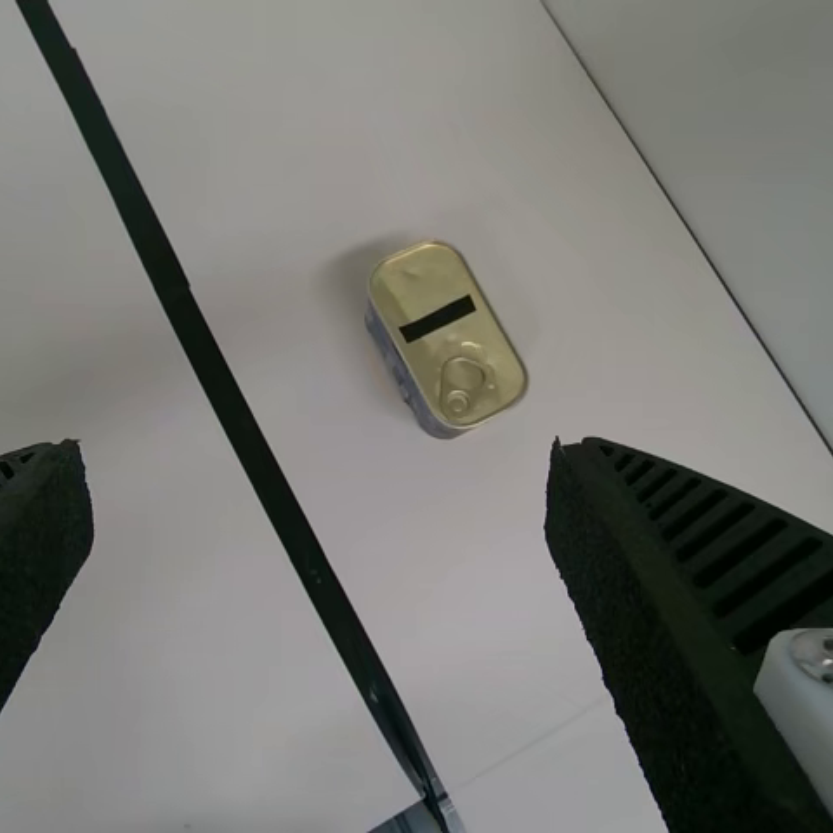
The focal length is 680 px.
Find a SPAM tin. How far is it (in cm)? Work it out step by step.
Location: (422, 276)
Edges: (392, 253), (485, 420)
Apparent size = sqrt((485 - 392)**2 + (420 - 253)**2) = 191 px
True size ~ 10.1 cm
Distance from the camera = focal length * true size / apparent size = 680 * 10.1 / 191 = 36.0 cm
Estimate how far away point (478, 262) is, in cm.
41.7
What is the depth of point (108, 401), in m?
0.38
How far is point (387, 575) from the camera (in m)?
0.37
